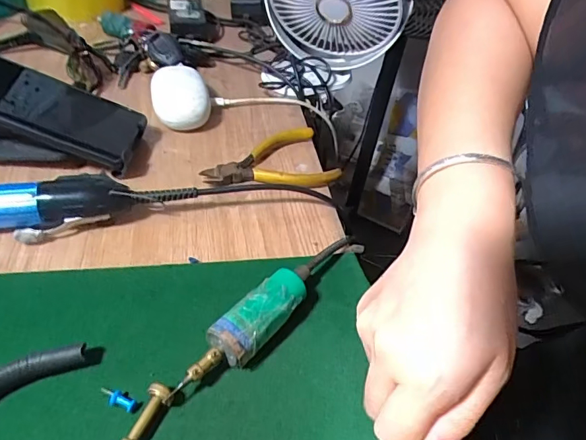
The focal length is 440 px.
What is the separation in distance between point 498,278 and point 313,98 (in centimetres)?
36.2

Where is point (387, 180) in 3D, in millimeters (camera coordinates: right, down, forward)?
(315, -133, 1462)

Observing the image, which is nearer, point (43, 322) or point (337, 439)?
point (337, 439)

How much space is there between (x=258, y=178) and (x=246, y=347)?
0.572 feet

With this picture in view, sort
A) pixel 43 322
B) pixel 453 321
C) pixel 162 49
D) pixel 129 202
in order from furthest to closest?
1. pixel 162 49
2. pixel 129 202
3. pixel 43 322
4. pixel 453 321

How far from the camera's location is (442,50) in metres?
0.276

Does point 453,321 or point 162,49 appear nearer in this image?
point 453,321

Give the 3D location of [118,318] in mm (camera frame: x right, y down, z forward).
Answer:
(-111, 62, 279)

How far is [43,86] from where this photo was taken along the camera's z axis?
14.23 inches

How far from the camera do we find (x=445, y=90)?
25.9 cm

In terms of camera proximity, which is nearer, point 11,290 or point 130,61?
point 11,290

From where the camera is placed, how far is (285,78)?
50.7 cm

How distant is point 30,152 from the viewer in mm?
367

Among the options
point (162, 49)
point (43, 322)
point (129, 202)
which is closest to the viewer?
point (43, 322)

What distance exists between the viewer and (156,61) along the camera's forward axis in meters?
0.498

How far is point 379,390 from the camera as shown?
203mm

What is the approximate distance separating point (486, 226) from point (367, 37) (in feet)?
1.236

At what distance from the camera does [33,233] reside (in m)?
0.311

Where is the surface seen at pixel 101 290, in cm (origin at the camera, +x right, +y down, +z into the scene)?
(-12.7, 4.7, 29.2)

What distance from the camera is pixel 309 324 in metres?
0.286

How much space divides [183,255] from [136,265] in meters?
0.033

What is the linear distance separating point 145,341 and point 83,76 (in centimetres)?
32.6

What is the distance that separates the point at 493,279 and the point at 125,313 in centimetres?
21.7
